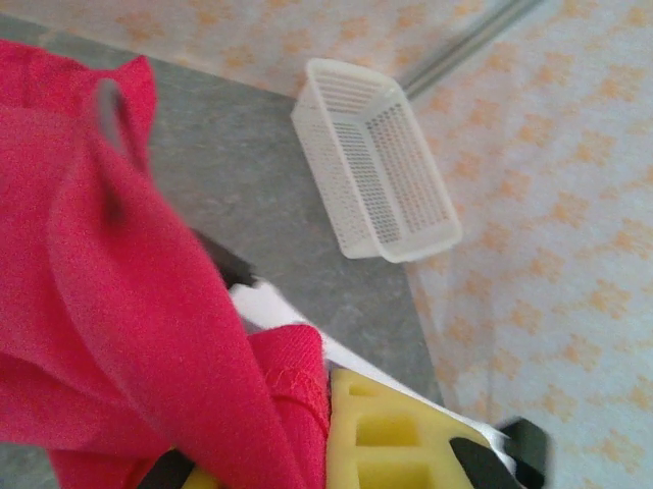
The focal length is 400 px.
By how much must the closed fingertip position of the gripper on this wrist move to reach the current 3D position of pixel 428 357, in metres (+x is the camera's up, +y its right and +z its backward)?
(-0.167, 0.191, -0.629)

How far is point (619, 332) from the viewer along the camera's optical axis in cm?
57.6

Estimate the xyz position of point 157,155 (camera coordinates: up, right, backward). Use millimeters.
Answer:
(116, -210, -513)

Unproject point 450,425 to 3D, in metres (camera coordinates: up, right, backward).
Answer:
(-0.031, 0.022, -0.068)

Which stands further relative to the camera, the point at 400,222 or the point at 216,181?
the point at 400,222

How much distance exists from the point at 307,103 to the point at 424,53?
0.265m

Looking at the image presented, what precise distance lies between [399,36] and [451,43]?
0.367 feet

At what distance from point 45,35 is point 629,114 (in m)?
0.770

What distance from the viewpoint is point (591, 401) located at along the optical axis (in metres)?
0.604

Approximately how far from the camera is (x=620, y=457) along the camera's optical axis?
22.85 inches

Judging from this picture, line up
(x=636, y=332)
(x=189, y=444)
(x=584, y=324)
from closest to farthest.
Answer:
(x=189, y=444) → (x=636, y=332) → (x=584, y=324)

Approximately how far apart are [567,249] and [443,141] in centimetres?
29.4

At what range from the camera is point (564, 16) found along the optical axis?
0.614 metres

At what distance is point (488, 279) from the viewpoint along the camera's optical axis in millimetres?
714

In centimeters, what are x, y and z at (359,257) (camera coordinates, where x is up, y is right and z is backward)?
(-1.9, 6.1, -64.1)

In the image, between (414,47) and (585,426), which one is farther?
(414,47)

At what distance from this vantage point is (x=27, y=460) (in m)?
0.335

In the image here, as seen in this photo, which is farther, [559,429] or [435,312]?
[435,312]

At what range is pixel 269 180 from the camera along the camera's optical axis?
2.040 ft

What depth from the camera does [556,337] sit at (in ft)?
2.088

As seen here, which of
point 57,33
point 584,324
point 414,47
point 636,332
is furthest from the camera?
point 414,47

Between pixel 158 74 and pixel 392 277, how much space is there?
0.497 metres

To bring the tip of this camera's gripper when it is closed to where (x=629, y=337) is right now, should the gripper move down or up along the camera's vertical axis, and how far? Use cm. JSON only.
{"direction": "down", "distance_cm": 9.7}

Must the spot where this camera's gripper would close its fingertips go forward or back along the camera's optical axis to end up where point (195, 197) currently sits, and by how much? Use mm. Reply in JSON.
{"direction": "forward", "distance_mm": 434}

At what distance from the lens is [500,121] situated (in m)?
0.690

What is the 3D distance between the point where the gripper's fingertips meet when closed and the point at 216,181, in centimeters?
50.3

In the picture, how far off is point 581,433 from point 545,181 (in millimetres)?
397
